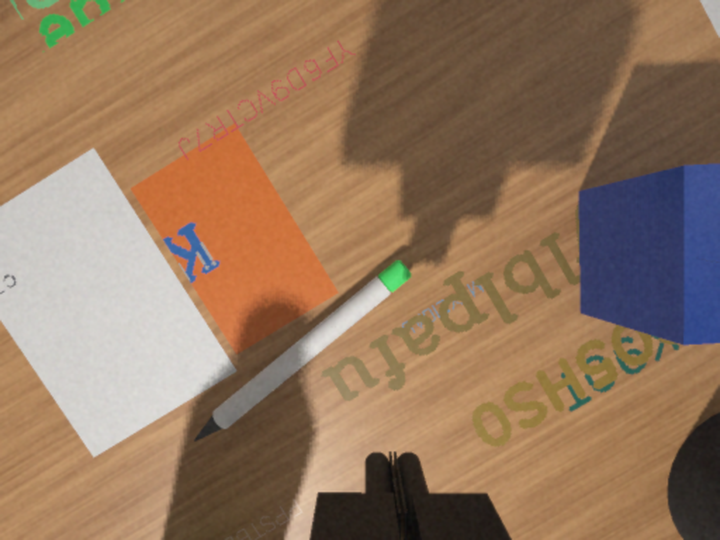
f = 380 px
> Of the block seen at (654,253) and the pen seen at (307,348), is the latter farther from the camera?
Yes.
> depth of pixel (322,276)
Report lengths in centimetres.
17.8 centimeters.
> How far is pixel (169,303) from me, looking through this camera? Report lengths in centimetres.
17.8 centimeters.
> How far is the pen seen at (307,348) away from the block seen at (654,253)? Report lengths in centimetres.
13.7 centimeters.
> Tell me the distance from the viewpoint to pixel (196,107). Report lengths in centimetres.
17.2 centimeters.
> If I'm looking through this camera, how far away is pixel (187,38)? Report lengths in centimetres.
17.0 centimeters.
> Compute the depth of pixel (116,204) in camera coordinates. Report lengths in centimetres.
17.5 centimeters.
